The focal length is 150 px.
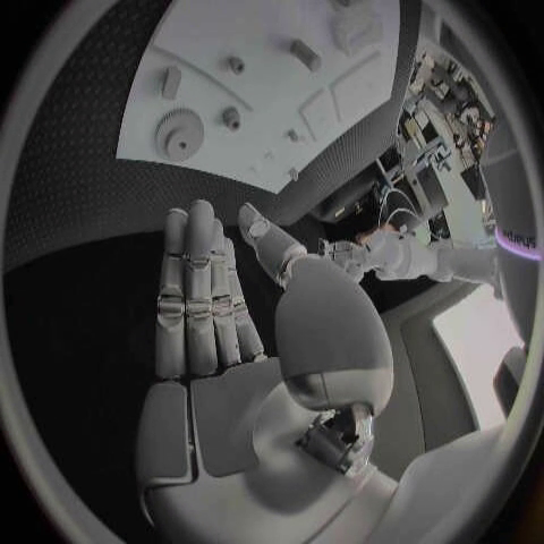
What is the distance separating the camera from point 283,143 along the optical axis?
262 mm

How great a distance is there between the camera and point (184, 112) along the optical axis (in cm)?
12.2

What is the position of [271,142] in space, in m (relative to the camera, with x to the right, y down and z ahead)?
(0.007, -0.191, 0.246)

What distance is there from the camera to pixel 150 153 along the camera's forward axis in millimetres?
138

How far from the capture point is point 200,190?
0.868ft

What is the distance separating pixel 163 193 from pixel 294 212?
0.599 m

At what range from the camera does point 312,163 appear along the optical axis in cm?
38.8

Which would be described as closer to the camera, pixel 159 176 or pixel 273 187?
pixel 159 176

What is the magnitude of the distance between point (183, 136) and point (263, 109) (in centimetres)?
11.7

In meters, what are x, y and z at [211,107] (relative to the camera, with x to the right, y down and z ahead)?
(-0.068, -0.159, 0.137)

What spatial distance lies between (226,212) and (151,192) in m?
0.216

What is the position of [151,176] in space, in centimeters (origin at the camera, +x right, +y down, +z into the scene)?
(-17.3, -11.2, 17.0)

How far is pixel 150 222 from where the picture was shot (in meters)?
0.243

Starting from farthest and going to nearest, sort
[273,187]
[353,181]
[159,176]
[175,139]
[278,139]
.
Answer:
[353,181], [273,187], [278,139], [159,176], [175,139]

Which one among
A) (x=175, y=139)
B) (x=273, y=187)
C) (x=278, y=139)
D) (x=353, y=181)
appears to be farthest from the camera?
(x=353, y=181)

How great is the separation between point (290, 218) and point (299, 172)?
0.360 m

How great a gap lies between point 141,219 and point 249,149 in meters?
0.226

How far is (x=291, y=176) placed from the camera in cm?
36.1

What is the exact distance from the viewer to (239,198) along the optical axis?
371 mm

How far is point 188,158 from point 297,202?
0.518 meters

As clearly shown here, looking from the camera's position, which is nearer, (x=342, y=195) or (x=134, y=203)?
(x=134, y=203)

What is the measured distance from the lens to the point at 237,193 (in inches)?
13.55

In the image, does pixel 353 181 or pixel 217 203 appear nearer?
pixel 217 203
